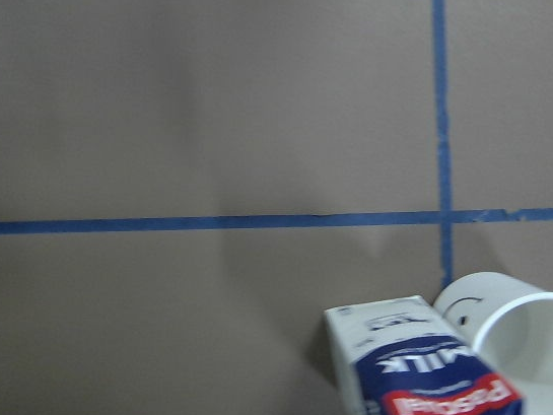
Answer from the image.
- measured depth of point (329, 71): 36.2 cm
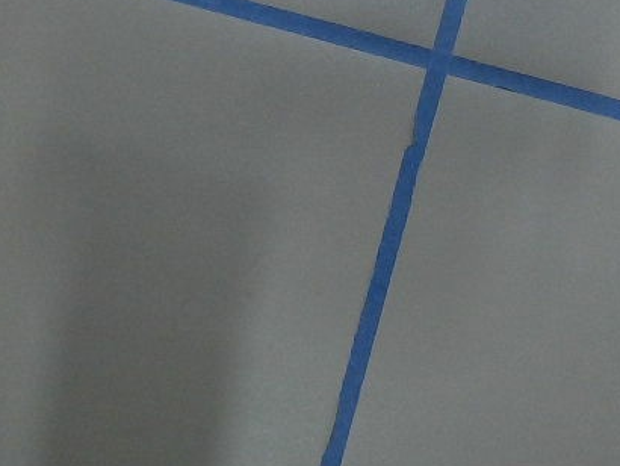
- measured depth of point (422, 86): 34.4 cm
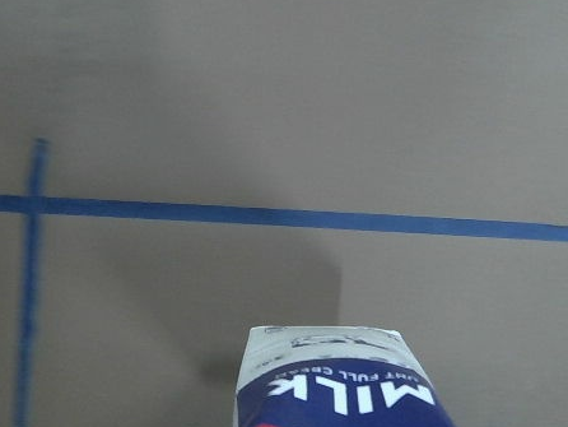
- measured depth of point (178, 346): 34.7 cm
